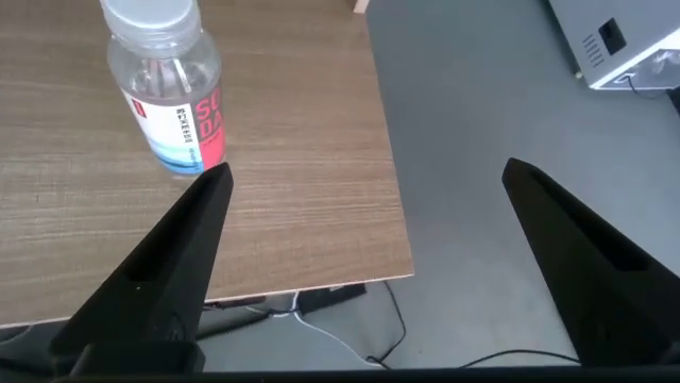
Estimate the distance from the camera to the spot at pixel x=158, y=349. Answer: 60 mm.
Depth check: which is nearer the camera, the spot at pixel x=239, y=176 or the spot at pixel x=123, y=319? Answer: The spot at pixel x=123, y=319.
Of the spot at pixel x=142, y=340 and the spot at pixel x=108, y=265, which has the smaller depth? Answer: The spot at pixel x=142, y=340.
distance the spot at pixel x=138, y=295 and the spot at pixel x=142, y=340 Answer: 11 mm.
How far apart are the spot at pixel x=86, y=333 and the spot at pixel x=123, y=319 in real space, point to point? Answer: 6 mm.
